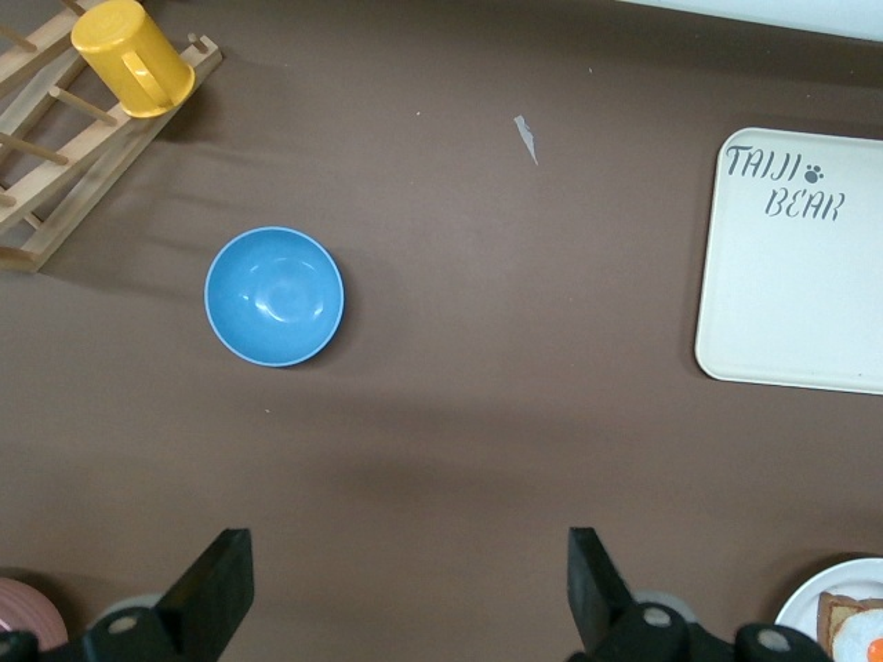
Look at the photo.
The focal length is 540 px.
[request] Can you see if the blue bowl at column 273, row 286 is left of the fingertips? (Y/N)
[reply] Y.
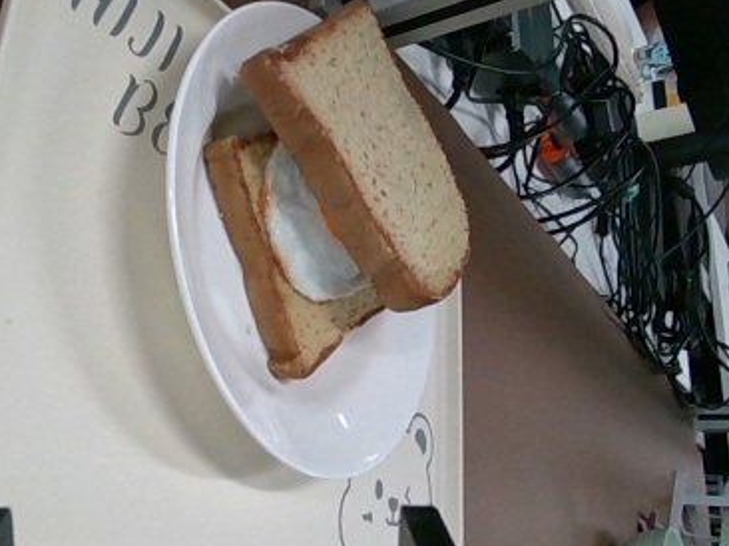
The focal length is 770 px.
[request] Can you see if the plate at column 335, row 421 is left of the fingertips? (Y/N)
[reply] N.
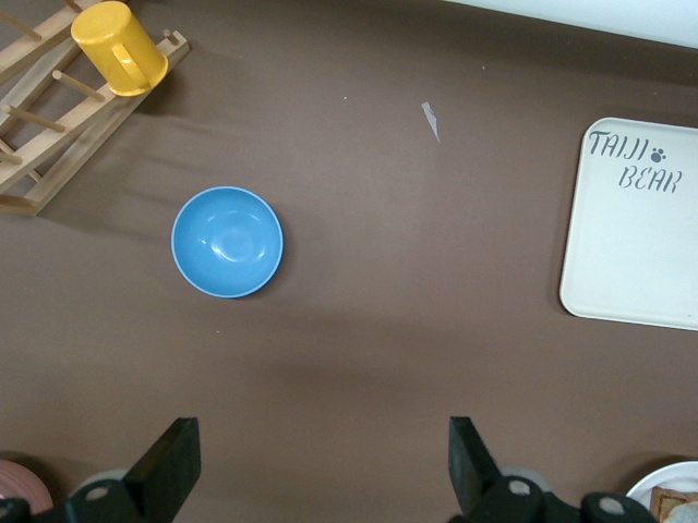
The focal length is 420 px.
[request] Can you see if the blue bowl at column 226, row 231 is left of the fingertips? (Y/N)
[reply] Y.
